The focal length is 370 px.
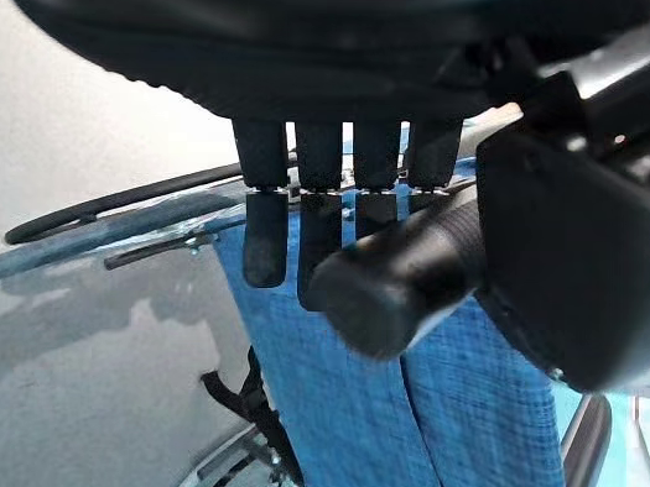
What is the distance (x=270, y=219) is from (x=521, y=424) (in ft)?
0.782

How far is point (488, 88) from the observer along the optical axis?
0.063m

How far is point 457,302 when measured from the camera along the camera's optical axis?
0.108m

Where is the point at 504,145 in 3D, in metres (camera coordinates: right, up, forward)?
(0.033, 0.018, 0.068)

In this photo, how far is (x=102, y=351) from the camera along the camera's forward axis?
705 millimetres

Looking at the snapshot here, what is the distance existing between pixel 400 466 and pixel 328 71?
413mm

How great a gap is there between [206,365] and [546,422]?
72.5 centimetres

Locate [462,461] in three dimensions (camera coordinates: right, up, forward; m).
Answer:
(0.116, -0.183, 0.311)

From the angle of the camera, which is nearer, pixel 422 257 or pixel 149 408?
pixel 422 257

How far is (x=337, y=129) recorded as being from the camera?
11.3cm

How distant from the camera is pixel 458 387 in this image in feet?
0.949

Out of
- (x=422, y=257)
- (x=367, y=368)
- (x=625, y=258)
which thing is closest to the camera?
(x=625, y=258)

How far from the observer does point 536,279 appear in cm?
7.5

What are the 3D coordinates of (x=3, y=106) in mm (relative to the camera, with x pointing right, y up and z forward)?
(-525, 224, 643)

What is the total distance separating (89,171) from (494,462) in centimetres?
77.3

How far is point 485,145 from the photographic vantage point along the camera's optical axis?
0.074 meters

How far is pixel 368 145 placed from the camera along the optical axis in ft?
0.390

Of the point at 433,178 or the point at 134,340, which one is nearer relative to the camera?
the point at 433,178

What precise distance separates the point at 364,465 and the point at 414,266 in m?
0.406

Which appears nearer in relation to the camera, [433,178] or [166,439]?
[433,178]

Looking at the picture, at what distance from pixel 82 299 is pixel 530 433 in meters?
0.721

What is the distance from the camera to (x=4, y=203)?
24.90 inches

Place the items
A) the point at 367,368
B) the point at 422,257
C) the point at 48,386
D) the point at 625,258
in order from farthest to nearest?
the point at 48,386 → the point at 367,368 → the point at 422,257 → the point at 625,258
